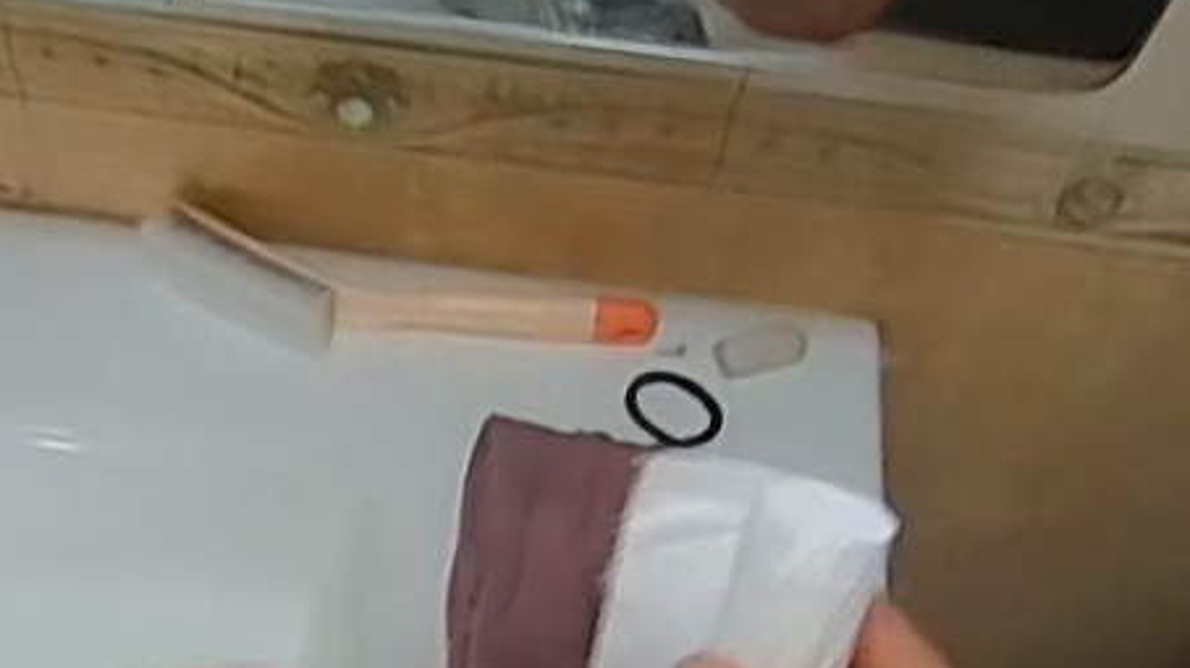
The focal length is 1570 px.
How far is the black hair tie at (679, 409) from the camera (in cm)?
69.9
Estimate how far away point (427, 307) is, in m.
0.688
